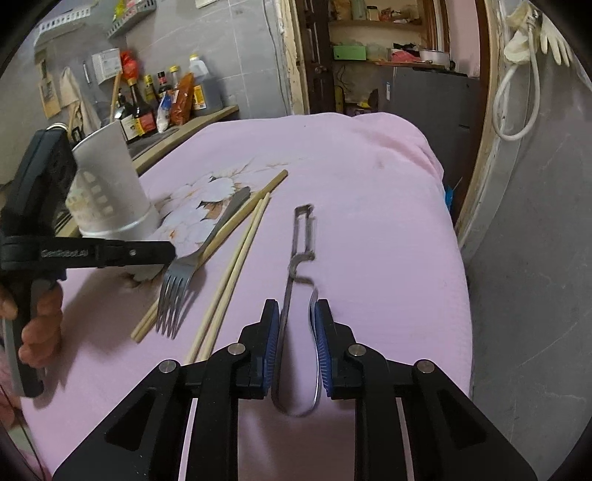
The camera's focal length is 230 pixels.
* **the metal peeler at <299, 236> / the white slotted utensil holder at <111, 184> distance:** 195mm
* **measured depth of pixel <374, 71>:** 1385mm
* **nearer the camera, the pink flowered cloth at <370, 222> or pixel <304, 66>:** The pink flowered cloth at <370, 222>
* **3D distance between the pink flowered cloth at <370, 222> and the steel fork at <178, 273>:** 157mm
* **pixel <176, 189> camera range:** 281mm
